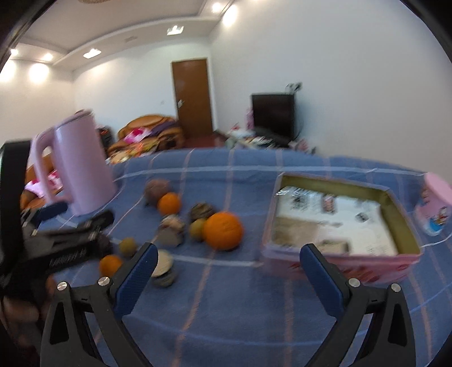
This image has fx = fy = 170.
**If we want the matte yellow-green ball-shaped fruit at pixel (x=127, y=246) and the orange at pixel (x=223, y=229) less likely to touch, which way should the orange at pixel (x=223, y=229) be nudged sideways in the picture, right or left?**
right

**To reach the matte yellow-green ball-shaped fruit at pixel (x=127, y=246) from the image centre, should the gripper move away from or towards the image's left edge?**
towards

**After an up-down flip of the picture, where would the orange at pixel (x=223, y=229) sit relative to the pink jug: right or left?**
right

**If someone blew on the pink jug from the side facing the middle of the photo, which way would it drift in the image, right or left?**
left

